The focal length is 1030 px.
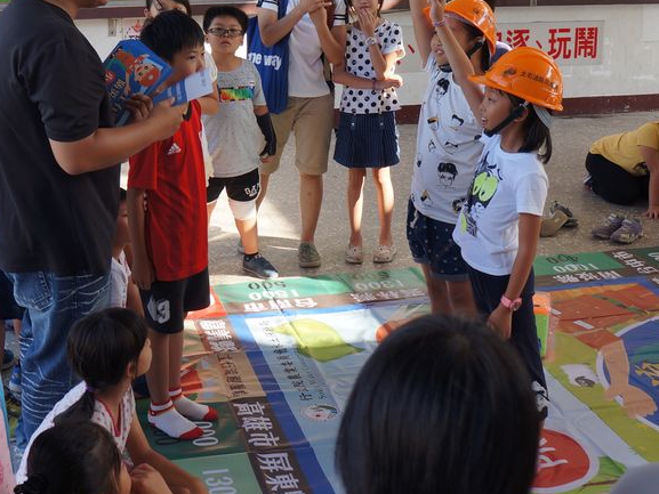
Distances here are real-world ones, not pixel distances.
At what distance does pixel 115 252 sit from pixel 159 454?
27.4 inches

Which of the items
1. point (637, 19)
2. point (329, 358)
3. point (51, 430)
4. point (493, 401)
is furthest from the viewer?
point (637, 19)

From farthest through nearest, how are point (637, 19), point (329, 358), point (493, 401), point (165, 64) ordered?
point (637, 19) > point (329, 358) > point (165, 64) > point (493, 401)

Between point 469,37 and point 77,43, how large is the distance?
1.49m

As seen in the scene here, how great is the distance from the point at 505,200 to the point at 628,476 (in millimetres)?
1940

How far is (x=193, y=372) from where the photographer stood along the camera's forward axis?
12.1 feet

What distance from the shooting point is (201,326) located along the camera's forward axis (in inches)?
161

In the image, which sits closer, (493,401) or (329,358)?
(493,401)

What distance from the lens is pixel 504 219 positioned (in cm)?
299

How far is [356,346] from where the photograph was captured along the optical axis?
3.95 meters

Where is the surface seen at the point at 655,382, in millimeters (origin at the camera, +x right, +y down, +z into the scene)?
(1149, 478, 3699)

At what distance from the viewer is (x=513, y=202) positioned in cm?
294

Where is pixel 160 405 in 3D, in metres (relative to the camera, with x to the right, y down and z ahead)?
(-0.53, 0.50, 3.26)

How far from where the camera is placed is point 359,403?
39.0 inches

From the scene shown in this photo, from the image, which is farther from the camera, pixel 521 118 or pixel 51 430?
pixel 521 118

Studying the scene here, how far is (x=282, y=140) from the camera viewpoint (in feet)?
15.9

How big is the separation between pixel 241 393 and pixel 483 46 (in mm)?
1438

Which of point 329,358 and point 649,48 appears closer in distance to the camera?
point 329,358

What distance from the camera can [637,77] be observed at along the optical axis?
811 centimetres

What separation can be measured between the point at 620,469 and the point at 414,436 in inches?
94.0

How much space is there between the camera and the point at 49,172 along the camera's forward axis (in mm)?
2492

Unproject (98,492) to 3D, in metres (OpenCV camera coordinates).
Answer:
(-0.46, 0.49, 2.07)

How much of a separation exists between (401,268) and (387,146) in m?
0.57
